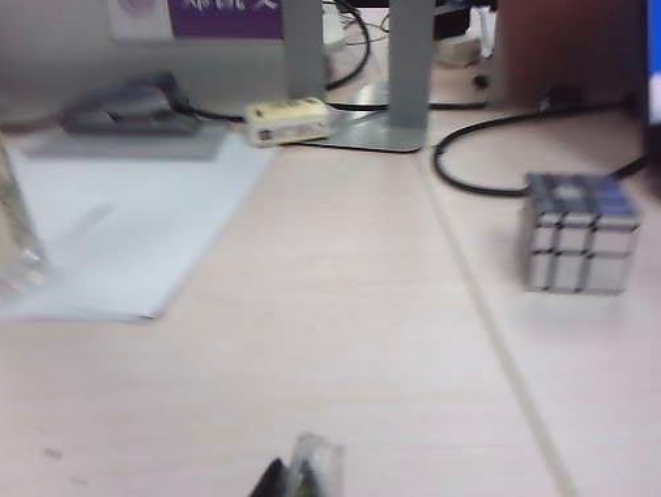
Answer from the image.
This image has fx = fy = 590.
<question>How far apart are the spot at pixel <278, 101> and the spot at pixel <205, 377> in real space, point to point, in cm?</question>
<answer>39.6</answer>
<question>What's the z-distance of the spot at pixel <298, 447> from the camera, in cm?</question>
<answer>28.2</answer>
<question>Can you tell how far the spot at pixel <340, 45> is from the camera, in cm?</question>
<answer>76.6</answer>
<question>For this image, determine the depth of the spot at pixel <617, 21>. Report lengths in cm.</question>
<answer>63.0</answer>
